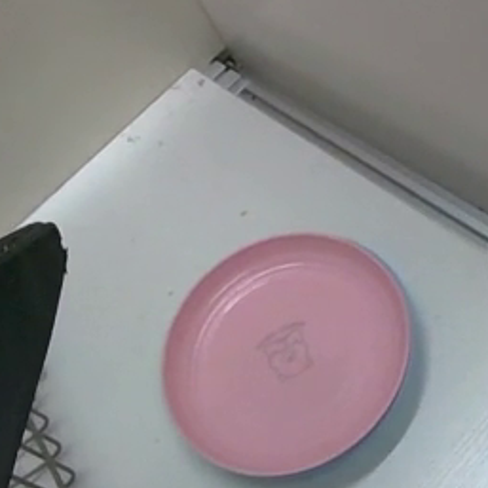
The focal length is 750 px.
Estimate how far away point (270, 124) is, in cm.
77.5
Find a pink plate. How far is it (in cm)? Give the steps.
Pixel: (287, 342)
Endpoints: (194, 446), (379, 261)
Span in the image = √((379 − 194)² + (446 − 261)²) = 262 px
Physical span ≈ 19.9 cm
Distance = focal length × physical span ÷ span in the image = 750 × 19.9 ÷ 262 = 57.0 cm
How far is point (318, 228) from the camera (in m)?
0.673
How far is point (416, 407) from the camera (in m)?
0.545
